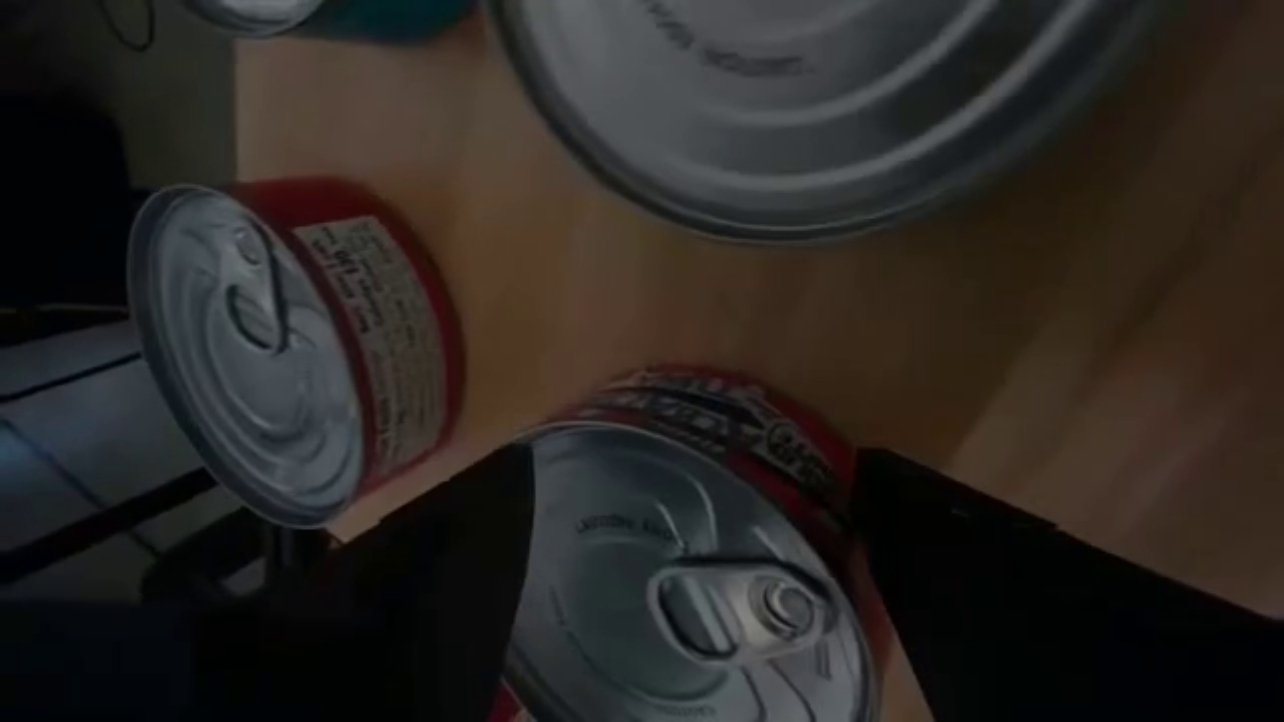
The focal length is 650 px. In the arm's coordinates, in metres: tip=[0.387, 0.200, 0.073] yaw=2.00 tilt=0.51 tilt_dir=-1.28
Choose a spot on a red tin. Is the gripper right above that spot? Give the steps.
Red tin: pixel (691, 582)
Spot straight below the gripper: (706, 480)
Error right in the picture ≈ 0.001 m
Error up in the picture ≈ -0.016 m
Picture right, in the arm's axes = (cos(yaw), sin(yaw)) = (cos(2.00), sin(2.00)) = (-0.416, 0.909)
Picture up, in the arm's axes = (-sin(yaw), cos(yaw)) = (-0.909, -0.416)
Move = error right × picture right + error up × picture up = 0.001 × (-0.416, 0.909) + (-0.016) × (-0.909, -0.416) = (0.014, 0.008) m
Goal = tip + move = (0.387, 0.200) + (0.014, 0.008) = (0.401, 0.208) m
Length of the move = √(0.014² + 0.008²) = 0.016 m
Lined up (within 0.02 m)? 0.016 < 0.02, so yes
